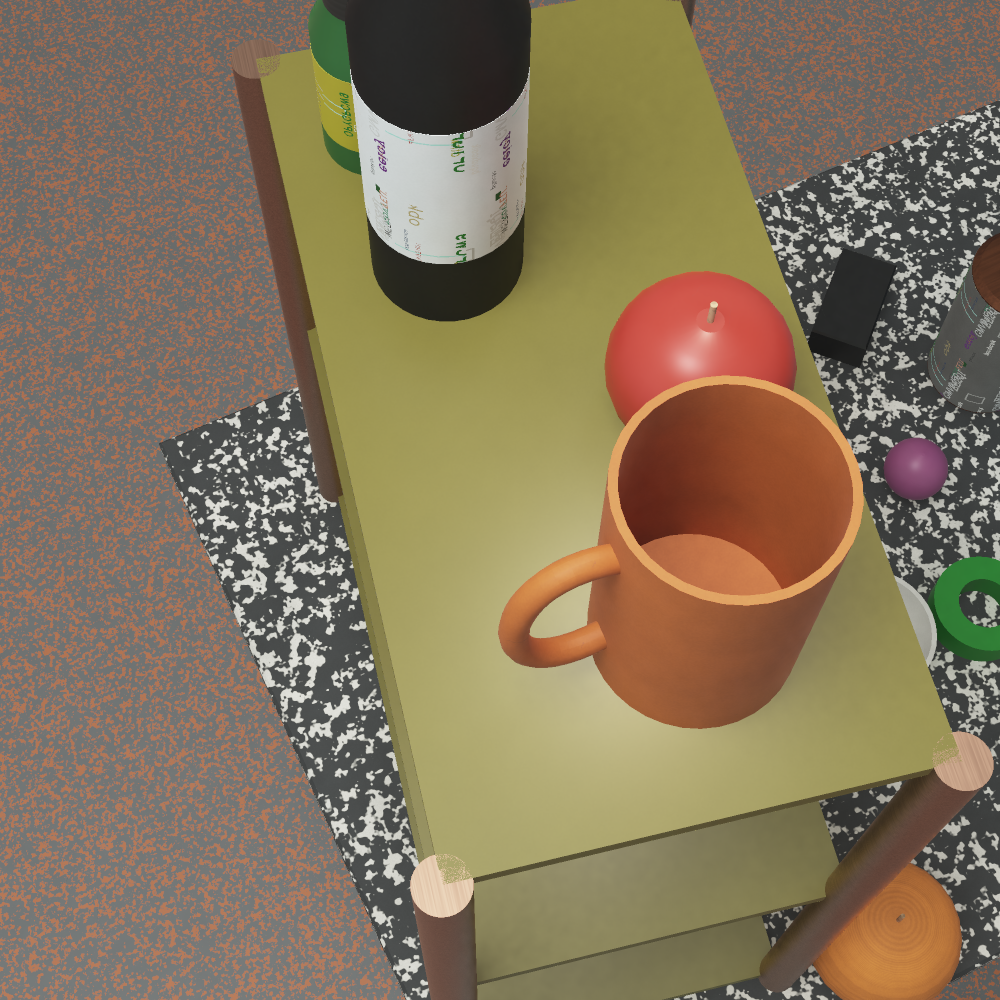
closer to viewer the block at x=851, y=307 vs the point at x=213, y=780: the block at x=851, y=307
the point at x=174, y=89 camera range: 227.7cm
viewer distance to the point at x=395, y=485: 61.8cm
the ball at x=915, y=468 depth from viewpoint: 104.2cm
farther from viewpoint the mug at x=713, y=525 vs the point at x=955, y=986: the point at x=955, y=986
3D dist the ball at x=915, y=468 to the mug at x=713, y=525: 48.2cm
